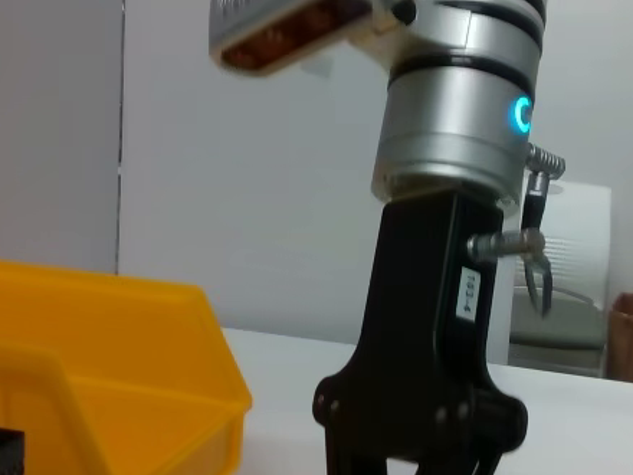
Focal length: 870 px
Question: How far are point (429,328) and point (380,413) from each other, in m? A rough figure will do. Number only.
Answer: 0.03

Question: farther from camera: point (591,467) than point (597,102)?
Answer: nope

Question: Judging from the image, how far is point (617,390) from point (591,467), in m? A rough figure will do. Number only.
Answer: 0.17

